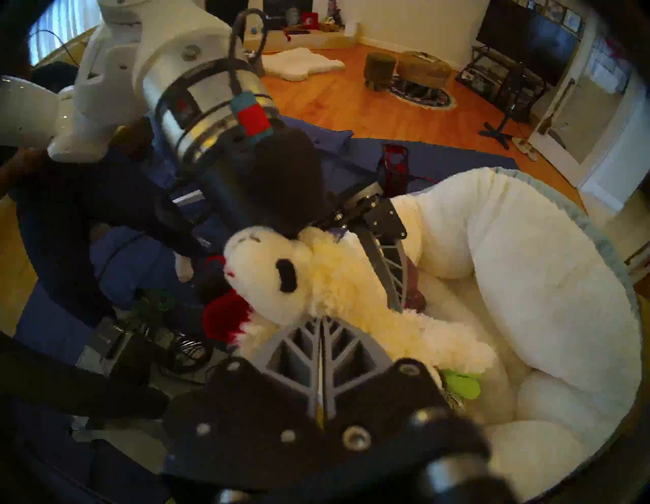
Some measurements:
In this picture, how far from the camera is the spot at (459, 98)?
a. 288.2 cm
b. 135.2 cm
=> a.
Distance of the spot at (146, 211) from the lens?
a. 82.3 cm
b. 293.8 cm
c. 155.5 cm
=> a.
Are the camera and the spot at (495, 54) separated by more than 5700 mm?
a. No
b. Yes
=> a.
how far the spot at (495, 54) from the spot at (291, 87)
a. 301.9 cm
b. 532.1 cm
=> a.
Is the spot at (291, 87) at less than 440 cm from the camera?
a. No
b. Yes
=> b.
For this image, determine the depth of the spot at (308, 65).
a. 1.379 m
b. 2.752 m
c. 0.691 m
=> b.
